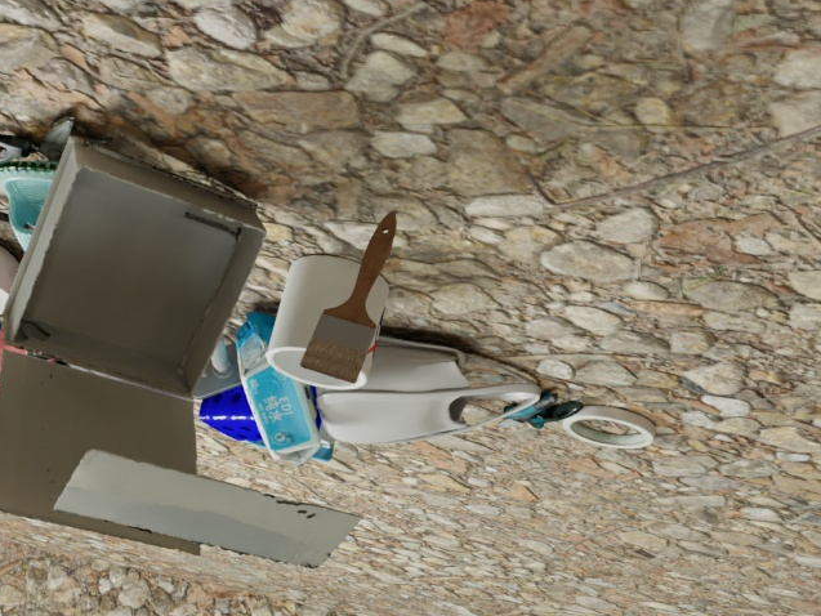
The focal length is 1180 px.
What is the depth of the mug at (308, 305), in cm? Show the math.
Edge pixels: (346, 257), (313, 386)
Physical size ~ 11.9 cm
Apparent size = sqrt((346 - 313)**2 + (386 - 257)**2) = 133 px
Distance from the camera = focal length * physical size / apparent size = 1180 * 11.9 / 133 = 105.6 cm
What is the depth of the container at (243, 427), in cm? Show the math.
Edge pixels: (198, 415), (321, 416)
Physical size ~ 13.8 cm
Apparent size = sqrt((321 - 198)**2 + (416 - 415)**2) = 123 px
Distance from the camera = focal length * physical size / apparent size = 1180 * 13.8 / 123 = 132.4 cm
